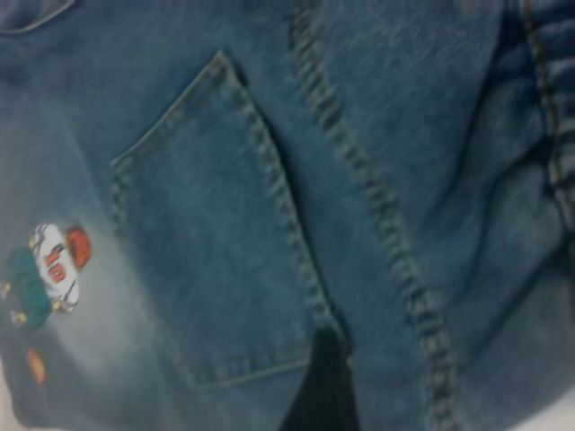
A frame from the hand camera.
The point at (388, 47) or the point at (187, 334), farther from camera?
the point at (187, 334)
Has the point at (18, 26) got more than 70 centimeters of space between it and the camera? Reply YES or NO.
NO
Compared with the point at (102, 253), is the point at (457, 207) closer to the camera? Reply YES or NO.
YES
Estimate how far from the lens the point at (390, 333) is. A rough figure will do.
18 centimeters
